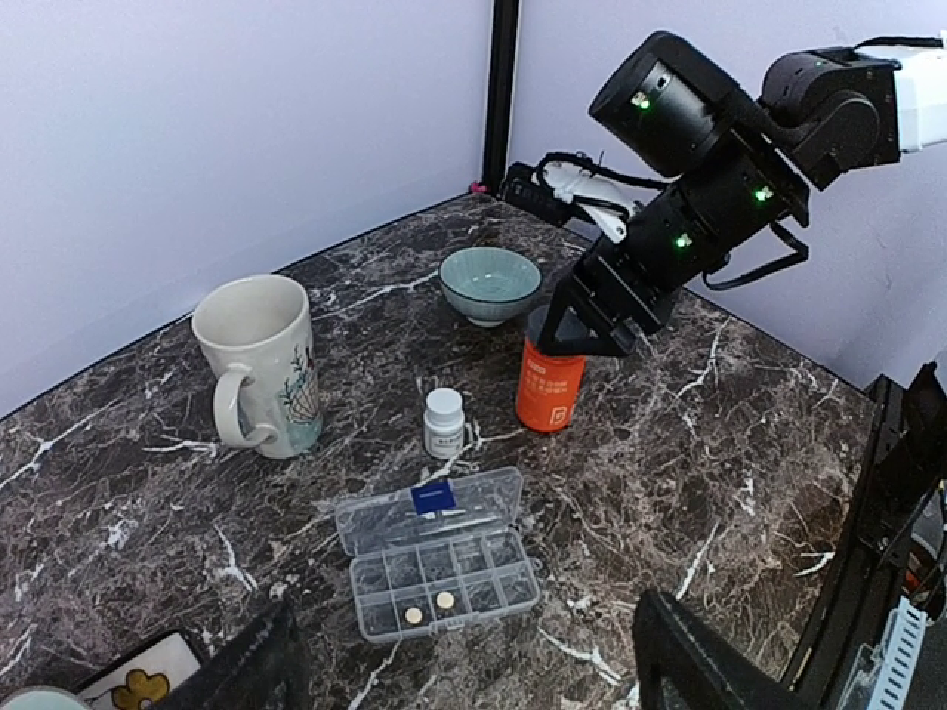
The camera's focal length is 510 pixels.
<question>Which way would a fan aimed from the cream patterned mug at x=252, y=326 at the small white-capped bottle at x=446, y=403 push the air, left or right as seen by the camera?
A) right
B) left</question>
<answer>A</answer>
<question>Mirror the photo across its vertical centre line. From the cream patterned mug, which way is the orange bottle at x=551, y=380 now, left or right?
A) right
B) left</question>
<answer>B</answer>
